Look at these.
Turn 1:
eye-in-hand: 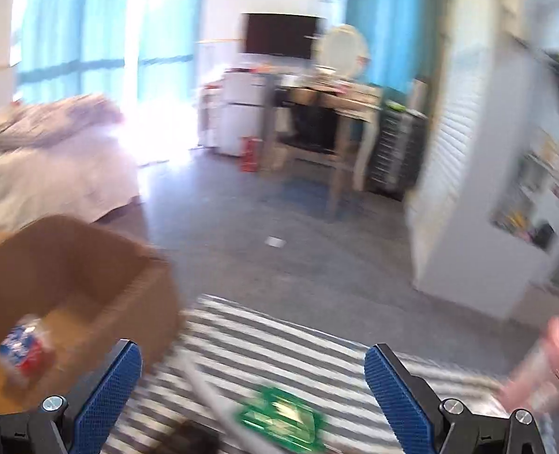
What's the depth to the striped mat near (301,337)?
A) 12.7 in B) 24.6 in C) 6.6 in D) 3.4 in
A
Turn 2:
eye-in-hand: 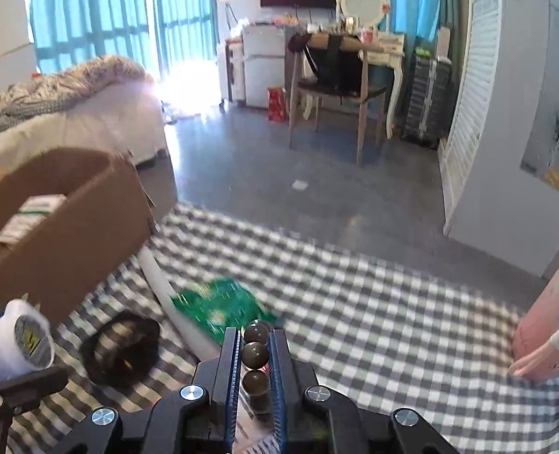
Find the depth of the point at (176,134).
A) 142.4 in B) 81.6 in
B
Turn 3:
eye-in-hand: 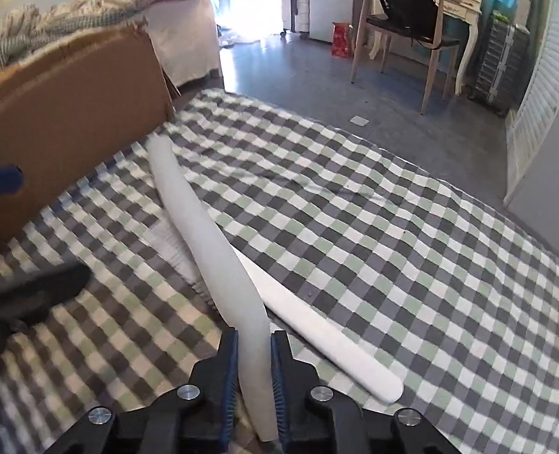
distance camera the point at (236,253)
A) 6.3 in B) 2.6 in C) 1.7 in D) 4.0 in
A
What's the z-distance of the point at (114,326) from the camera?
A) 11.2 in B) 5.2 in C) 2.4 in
B
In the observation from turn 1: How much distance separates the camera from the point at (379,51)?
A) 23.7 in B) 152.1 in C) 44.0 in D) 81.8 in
D
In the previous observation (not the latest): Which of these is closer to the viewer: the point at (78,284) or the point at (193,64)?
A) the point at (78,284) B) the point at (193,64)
A
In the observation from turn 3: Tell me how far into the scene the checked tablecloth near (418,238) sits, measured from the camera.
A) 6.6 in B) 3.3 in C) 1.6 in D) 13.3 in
A
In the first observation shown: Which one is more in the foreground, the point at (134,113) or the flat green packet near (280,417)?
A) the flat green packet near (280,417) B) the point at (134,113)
A
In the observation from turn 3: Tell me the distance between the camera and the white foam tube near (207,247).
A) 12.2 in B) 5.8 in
B
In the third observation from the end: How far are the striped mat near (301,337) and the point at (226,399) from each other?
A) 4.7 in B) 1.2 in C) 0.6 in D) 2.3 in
A
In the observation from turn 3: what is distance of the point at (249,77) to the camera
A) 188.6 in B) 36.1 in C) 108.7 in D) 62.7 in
D
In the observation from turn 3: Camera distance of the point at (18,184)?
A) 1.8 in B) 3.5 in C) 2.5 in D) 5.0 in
D
